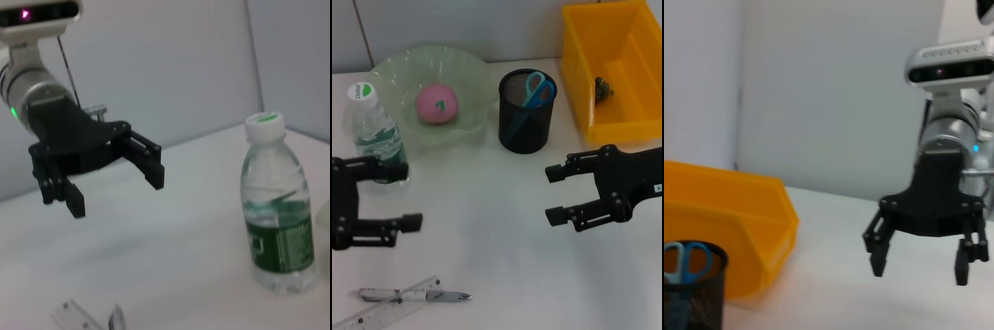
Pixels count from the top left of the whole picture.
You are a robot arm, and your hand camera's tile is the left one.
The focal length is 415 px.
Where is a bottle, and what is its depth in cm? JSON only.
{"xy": [274, 227], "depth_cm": 38.3}
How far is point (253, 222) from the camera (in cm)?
39.5
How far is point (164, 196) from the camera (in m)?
0.67
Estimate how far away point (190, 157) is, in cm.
79.0
